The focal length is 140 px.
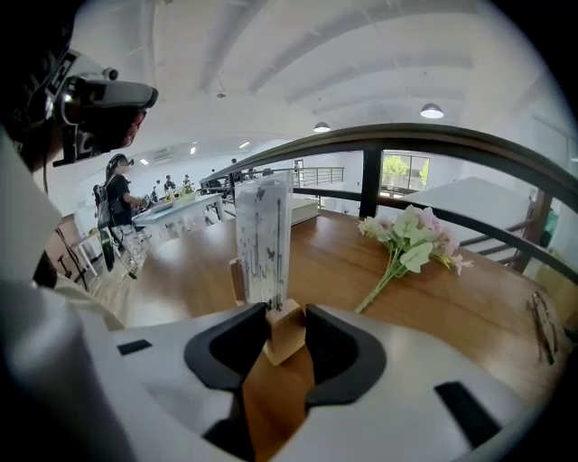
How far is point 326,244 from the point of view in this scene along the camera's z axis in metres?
0.275

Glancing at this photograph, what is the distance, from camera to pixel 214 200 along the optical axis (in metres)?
1.320

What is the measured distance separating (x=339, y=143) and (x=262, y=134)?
4.920m

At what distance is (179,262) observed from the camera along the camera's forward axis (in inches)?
10.43

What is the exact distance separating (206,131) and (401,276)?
5.116m

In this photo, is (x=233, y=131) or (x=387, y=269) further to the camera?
(x=233, y=131)

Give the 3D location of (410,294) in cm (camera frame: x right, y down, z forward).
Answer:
(16.0, 7.9, 13.6)

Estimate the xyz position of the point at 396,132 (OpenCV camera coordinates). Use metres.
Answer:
(0.296, -0.287, 0.265)

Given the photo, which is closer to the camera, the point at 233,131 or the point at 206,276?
the point at 206,276

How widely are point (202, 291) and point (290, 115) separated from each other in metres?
5.786

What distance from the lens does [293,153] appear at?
587 mm

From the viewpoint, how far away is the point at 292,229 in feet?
1.187

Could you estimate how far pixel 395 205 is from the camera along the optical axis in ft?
1.191

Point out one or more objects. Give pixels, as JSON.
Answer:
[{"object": "card stand", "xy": [265, 243]}]

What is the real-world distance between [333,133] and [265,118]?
16.244ft

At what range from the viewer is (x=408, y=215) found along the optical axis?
0.193 meters

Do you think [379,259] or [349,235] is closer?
[379,259]

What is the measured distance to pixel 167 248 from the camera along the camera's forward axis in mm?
334
